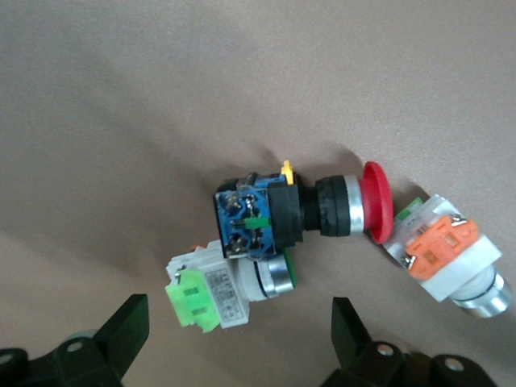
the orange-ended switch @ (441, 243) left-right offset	92 millimetres right.
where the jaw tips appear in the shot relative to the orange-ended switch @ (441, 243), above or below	Below.
